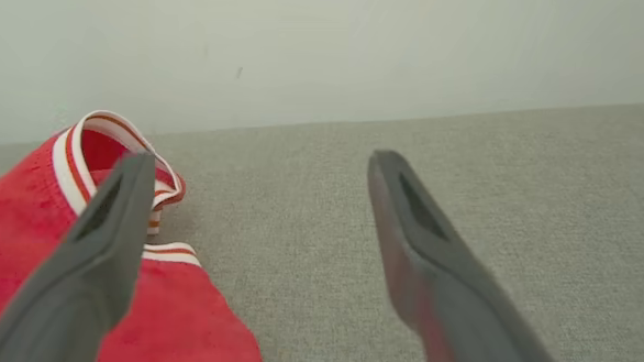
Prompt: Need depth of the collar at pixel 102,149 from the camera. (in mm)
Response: Approximately 294 millimetres.

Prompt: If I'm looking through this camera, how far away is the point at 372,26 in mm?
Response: Approximately 555 millimetres.

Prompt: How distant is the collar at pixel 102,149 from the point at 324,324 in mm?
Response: Approximately 151 millimetres.

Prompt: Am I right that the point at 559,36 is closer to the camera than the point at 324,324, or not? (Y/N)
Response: N.

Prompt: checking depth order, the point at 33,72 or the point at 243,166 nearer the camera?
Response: The point at 243,166.

